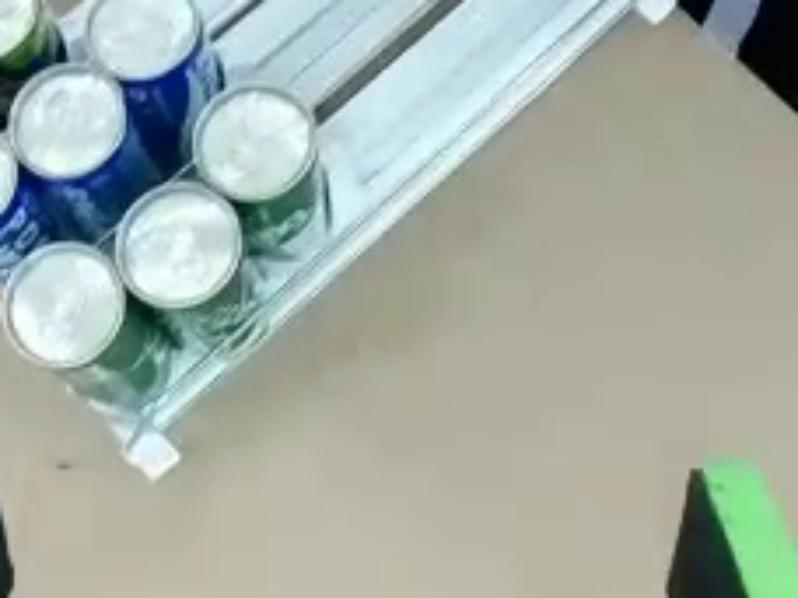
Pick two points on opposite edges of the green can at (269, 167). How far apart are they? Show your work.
Physical size ~ 4.8 cm
Edges: (204, 179), (318, 159)
Apparent size = sqrt((318 - 204)**2 + (179 - 159)**2) = 116 px
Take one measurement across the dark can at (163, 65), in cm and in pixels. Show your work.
Physical size ~ 4.2 cm
Edges: (125, 89), (208, 38)
Apparent size = sqrt((208 - 125)**2 + (89 - 38)**2) = 97 px
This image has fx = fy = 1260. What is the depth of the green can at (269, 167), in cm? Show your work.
Distance from the camera = focal length * physical size / apparent size = 1260 * 4.8 / 116 = 52.1 cm
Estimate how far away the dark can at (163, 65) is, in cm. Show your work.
Distance from the camera = focal length * physical size / apparent size = 1260 * 4.2 / 97 = 54.6 cm
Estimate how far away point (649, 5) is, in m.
0.675
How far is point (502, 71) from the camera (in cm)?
67.0
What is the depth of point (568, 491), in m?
0.600
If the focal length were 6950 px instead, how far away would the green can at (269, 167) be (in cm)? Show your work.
Distance from the camera = focal length * physical size / apparent size = 6950 * 4.8 / 116 = 287.6 cm
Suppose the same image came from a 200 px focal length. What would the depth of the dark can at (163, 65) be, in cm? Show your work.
Distance from the camera = focal length * physical size / apparent size = 200 * 4.2 / 97 = 8.7 cm
